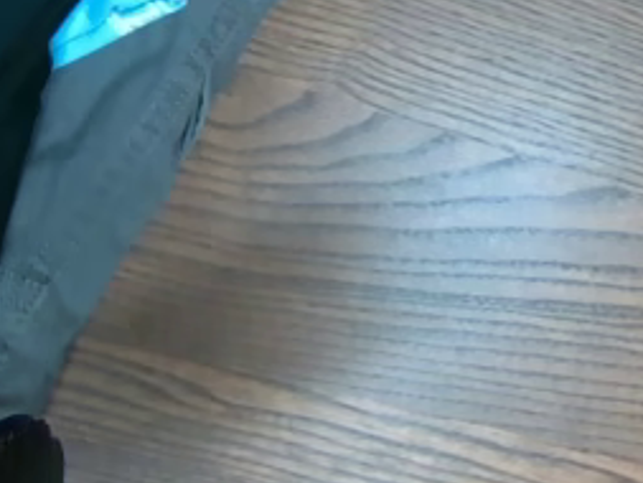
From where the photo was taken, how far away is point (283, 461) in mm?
361

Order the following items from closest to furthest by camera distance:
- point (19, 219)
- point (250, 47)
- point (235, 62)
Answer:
point (19, 219) < point (235, 62) < point (250, 47)

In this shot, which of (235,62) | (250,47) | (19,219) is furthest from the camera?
(250,47)

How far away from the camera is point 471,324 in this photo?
1.184ft

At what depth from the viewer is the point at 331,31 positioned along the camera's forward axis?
352 millimetres

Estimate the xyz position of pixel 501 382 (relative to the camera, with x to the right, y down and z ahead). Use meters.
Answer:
(0.080, 0.062, 0.363)

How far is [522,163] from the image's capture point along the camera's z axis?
14.09 inches

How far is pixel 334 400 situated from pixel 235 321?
0.175 feet

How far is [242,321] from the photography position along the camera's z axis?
358 millimetres

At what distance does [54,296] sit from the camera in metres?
0.305

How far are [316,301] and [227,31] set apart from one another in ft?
0.389

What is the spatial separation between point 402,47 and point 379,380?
144 mm

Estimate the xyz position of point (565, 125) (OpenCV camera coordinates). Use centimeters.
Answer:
(11.0, -5.2, 35.8)

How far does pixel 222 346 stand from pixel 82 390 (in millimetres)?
57

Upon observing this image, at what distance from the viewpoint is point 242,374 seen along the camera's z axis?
1.177 feet

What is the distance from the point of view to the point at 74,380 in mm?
357

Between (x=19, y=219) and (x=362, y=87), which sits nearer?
(x=19, y=219)

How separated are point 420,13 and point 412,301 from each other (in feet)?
0.411

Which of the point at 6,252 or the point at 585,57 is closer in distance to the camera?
the point at 6,252

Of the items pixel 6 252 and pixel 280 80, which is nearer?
pixel 6 252

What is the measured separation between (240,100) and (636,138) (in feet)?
0.582

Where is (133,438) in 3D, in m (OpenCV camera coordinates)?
(-0.074, 0.079, 0.359)

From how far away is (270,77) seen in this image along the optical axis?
1.157 ft
